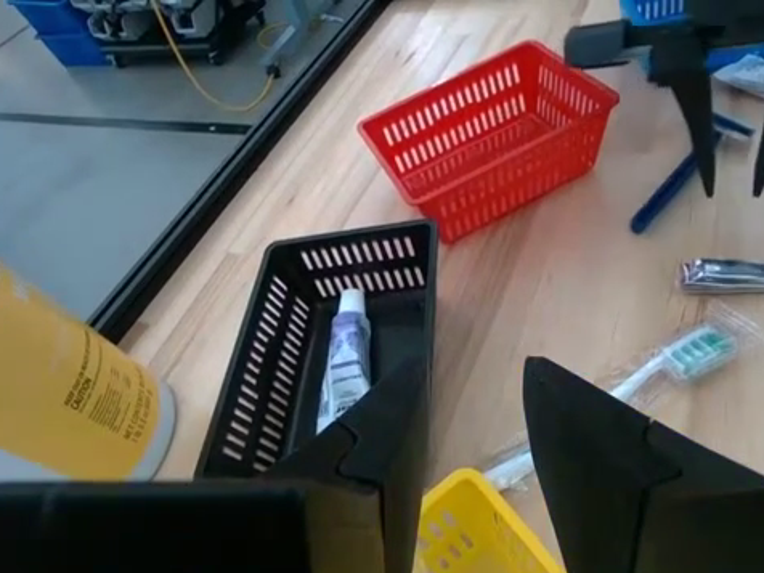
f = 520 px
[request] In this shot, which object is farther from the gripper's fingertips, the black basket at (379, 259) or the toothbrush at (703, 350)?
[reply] The black basket.
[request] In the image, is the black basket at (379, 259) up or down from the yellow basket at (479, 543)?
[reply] Up.
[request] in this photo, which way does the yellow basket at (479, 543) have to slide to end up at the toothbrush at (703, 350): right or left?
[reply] Right.
